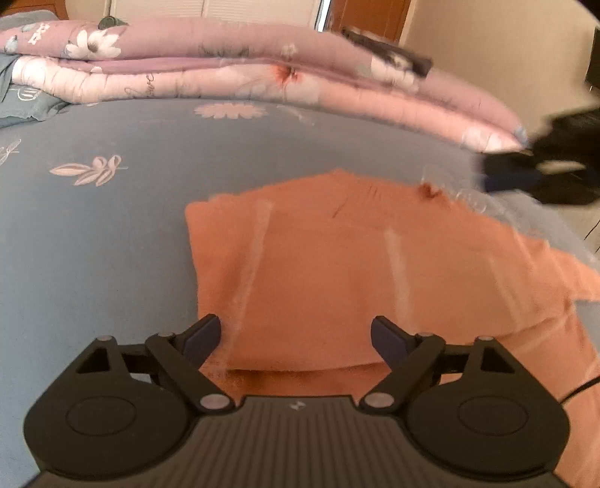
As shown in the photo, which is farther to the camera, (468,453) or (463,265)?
(463,265)

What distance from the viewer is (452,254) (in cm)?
24.9

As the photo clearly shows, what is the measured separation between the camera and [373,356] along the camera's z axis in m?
0.162

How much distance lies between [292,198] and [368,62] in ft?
1.722

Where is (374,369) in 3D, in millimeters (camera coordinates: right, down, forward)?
(50, 74, 162)

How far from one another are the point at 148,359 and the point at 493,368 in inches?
4.61

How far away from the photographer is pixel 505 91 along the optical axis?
1170mm

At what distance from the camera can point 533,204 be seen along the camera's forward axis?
0.566 m

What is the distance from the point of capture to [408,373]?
69 millimetres

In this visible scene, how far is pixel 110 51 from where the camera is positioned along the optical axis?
40.1 centimetres

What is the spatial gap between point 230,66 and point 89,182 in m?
0.431

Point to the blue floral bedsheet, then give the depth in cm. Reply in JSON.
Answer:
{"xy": [112, 225], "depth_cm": 22.0}

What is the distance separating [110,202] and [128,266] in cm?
9.9

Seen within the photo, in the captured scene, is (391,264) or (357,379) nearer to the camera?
(357,379)

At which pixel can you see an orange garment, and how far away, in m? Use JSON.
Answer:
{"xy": [337, 270], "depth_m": 0.205}

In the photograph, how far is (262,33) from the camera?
47.8 centimetres

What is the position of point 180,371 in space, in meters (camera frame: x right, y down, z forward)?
(-0.033, 0.034, 0.070)

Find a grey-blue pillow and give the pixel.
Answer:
[26,101]

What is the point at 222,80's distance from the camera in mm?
527

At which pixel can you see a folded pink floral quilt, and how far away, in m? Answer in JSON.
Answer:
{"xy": [224, 67], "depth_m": 0.512}

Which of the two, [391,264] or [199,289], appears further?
[391,264]
